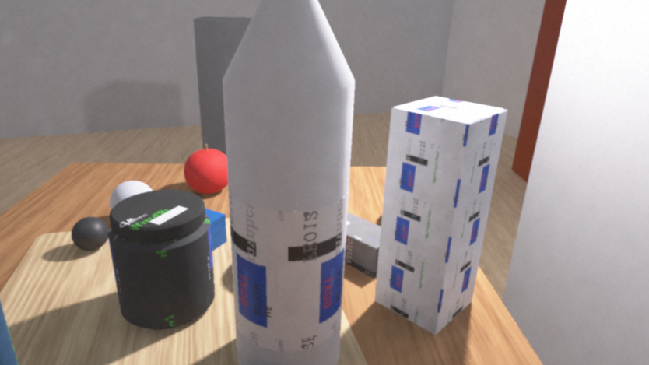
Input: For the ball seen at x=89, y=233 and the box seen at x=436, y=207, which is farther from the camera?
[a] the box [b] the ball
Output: [b]
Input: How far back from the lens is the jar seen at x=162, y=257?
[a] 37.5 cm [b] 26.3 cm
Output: [a]
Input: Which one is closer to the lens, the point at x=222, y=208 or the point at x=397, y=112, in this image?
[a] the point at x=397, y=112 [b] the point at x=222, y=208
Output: [a]
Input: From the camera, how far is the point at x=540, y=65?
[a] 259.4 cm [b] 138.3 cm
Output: [a]
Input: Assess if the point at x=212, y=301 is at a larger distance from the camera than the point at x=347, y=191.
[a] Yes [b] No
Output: [a]
